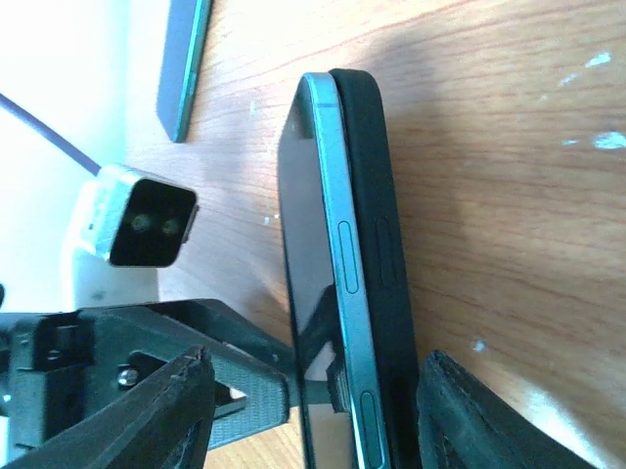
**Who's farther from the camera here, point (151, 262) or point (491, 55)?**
point (151, 262)

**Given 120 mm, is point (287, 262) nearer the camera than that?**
nope

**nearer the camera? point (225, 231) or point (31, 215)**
point (225, 231)

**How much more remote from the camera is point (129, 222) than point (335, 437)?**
54 mm

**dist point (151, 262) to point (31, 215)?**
436 mm

